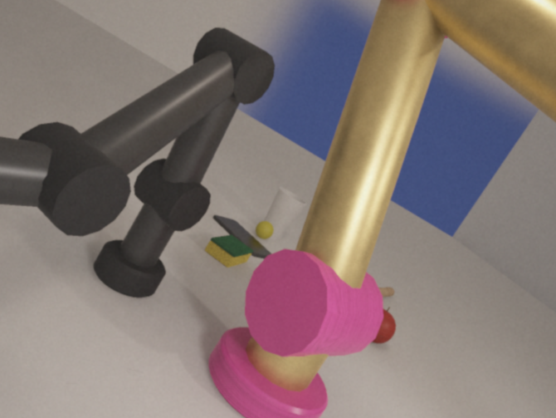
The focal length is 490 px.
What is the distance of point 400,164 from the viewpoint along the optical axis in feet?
1.744

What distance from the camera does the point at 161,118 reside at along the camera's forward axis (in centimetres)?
43.7

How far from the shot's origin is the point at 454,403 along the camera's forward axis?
34.37 inches

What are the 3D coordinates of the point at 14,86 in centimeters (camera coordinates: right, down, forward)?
(-61.6, -28.8, 116.9)

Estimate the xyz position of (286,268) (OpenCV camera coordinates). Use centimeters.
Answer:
(0.9, 6.2, 51.4)

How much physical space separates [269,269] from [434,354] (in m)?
0.703

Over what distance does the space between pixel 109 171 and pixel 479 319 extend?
1.728 m

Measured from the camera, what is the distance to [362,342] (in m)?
0.549

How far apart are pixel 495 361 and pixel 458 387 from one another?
441mm

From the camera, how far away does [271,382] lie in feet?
1.725

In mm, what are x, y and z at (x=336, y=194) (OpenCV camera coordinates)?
(62, -15, 517)

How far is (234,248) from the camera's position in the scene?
0.885 meters

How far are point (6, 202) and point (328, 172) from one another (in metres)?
0.306

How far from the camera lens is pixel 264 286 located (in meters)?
0.528

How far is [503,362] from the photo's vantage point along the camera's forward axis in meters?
1.376

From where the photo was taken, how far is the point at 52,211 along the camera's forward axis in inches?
13.83
